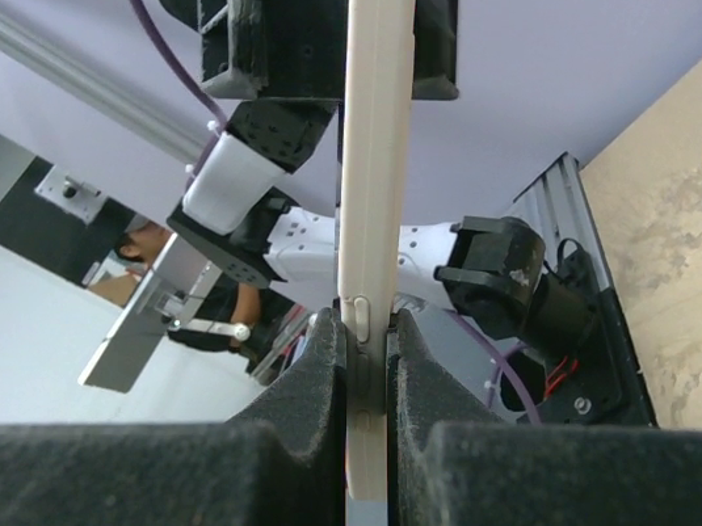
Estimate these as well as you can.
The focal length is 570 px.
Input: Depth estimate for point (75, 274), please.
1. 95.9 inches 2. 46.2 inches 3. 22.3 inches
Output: 2.
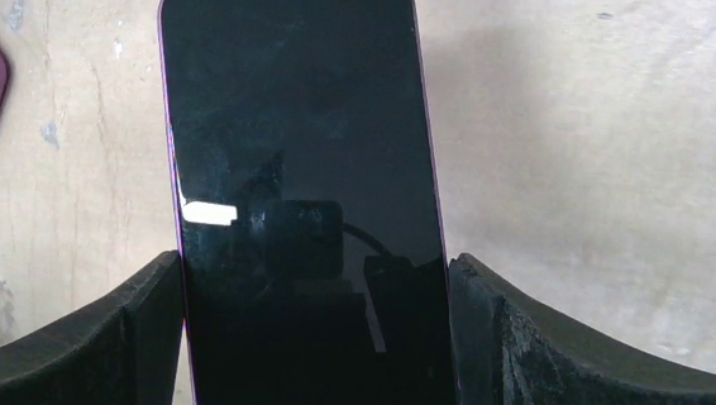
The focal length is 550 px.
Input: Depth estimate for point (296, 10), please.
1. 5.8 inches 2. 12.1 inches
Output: 1.
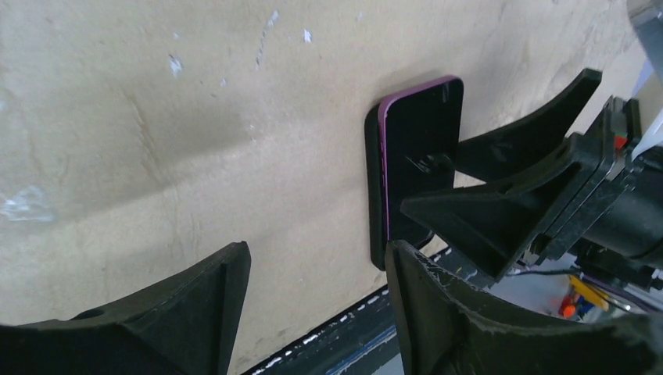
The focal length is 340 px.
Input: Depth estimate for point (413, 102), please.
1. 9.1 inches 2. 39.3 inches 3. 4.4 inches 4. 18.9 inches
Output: 1.
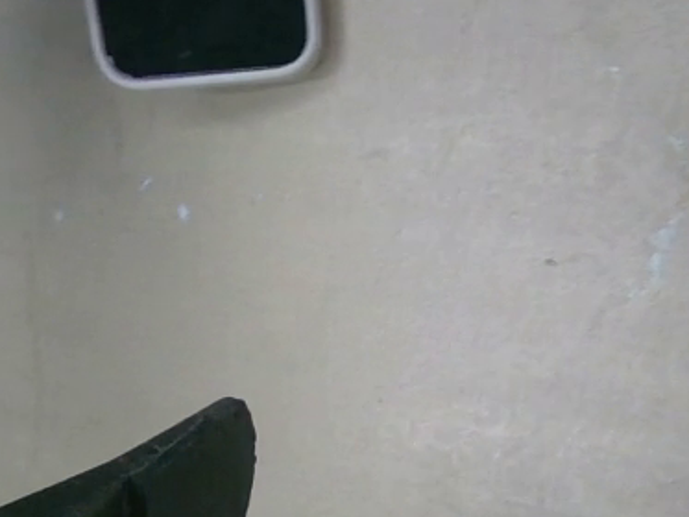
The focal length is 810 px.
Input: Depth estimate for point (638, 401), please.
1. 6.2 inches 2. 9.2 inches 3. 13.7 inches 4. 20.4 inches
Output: 2.
